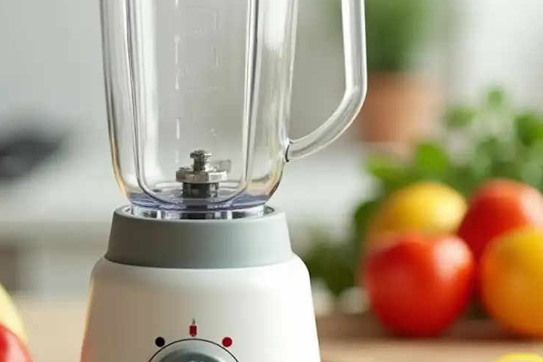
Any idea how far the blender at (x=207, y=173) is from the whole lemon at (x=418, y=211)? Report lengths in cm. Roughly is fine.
42cm.
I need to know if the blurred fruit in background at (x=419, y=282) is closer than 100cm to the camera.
No.
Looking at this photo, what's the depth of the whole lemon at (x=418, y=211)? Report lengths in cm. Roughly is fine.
161cm.
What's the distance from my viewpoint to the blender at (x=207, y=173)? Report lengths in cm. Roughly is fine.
122cm.
